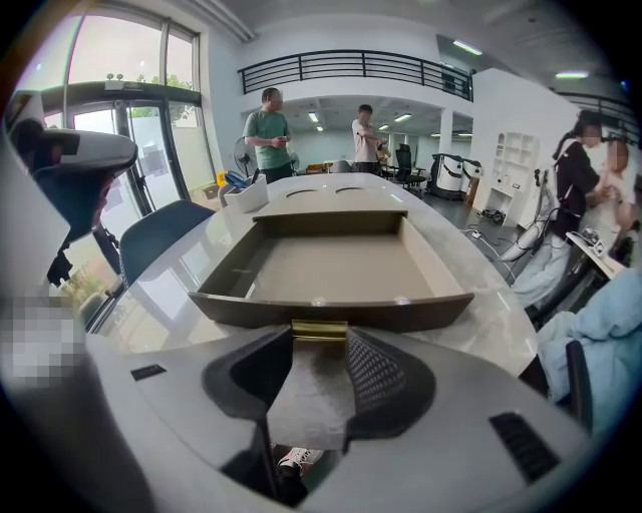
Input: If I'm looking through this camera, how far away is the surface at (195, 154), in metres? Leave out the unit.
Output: 2.041
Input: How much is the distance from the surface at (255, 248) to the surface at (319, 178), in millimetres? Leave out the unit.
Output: 749
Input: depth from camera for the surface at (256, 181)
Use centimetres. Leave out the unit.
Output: 41.1
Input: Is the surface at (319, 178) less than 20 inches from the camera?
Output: No.
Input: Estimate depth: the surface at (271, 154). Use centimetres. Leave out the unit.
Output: 139.8
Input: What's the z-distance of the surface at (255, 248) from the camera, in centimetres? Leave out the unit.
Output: 22.1
